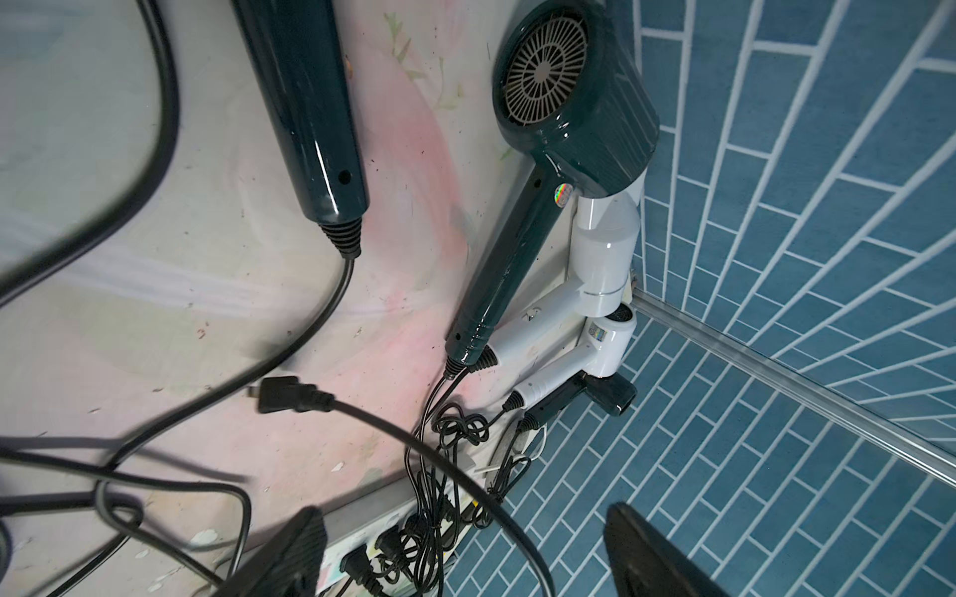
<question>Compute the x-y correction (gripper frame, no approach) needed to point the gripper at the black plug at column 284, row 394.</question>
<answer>left 108 mm and down 38 mm</answer>
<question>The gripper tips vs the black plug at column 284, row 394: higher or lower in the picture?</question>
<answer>lower</answer>
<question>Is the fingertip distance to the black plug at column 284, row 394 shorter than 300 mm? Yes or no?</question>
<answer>yes</answer>
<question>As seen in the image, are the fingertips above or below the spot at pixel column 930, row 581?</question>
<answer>above</answer>
